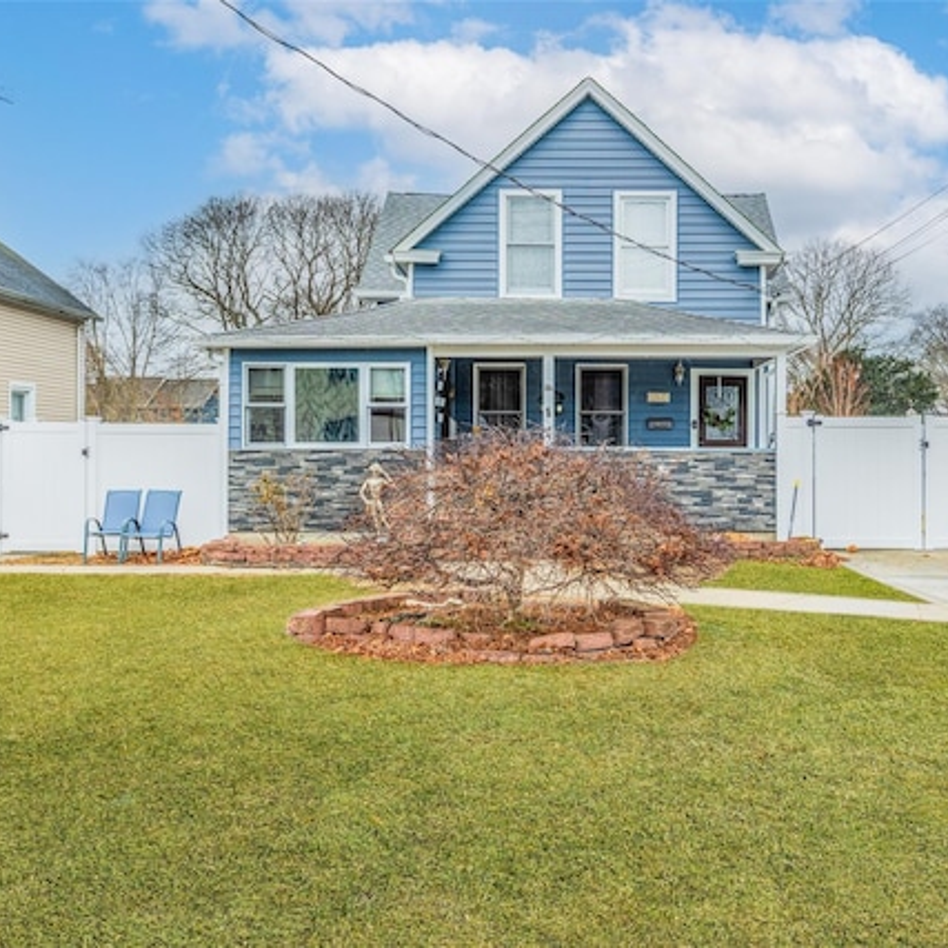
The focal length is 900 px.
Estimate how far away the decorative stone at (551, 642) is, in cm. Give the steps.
Edges: (527, 644), (575, 642)
True span ≈ 33.2 cm
Apparent span = √((575 - 527)² + (644 - 642)²) = 48 px
Depth = focal length · true span / apparent span = 900 · 33.2 / 48 = 622.5 cm
